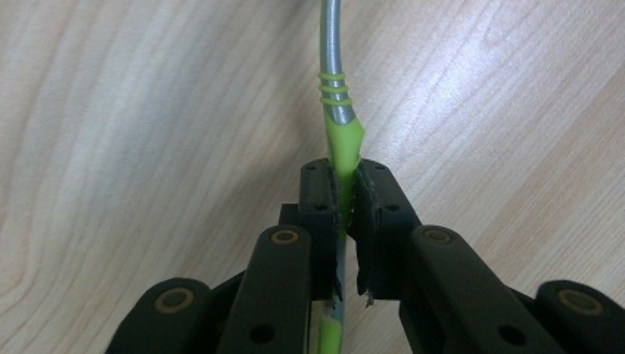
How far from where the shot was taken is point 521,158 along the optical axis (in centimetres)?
12.2

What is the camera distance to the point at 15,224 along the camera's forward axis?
118mm

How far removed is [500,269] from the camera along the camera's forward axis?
131mm

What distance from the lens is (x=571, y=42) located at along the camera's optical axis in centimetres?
11.5

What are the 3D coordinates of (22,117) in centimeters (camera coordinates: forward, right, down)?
(11.1, -10.1, -2.1)

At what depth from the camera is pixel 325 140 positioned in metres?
0.114

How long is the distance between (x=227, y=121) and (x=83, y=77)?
51 millimetres

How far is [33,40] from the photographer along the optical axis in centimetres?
10.6

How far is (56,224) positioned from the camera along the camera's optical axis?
11.9 cm

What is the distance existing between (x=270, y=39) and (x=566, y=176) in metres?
0.125

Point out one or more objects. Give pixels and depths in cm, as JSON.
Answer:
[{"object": "small whisk", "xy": [338, 111], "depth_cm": 8.8}]

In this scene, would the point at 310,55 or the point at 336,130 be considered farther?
the point at 310,55

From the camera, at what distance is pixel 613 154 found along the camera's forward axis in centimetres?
12.3

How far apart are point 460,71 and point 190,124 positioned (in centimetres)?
9.9

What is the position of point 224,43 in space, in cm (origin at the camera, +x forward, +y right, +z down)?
(10.9, -3.0, -4.6)

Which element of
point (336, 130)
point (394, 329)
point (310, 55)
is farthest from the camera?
point (394, 329)

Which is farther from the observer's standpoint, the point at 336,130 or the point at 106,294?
the point at 106,294
